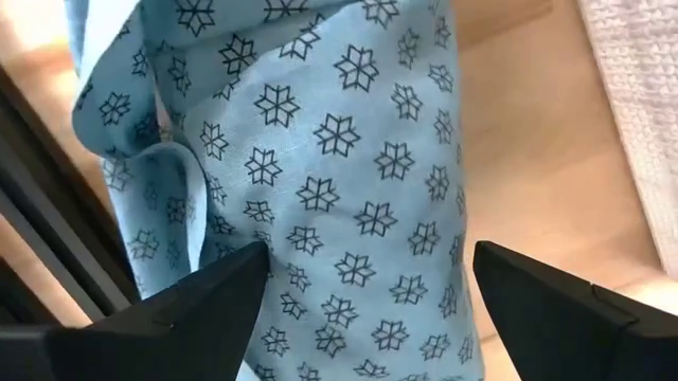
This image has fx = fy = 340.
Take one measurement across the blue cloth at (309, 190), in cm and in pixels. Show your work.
Real size: about 10.7 cm
Edge pixels: (109, 190), (463, 190)
Apparent size = 463 - 109 = 354 px
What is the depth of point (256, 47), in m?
0.09
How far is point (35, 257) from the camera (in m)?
0.15
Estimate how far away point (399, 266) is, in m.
0.10
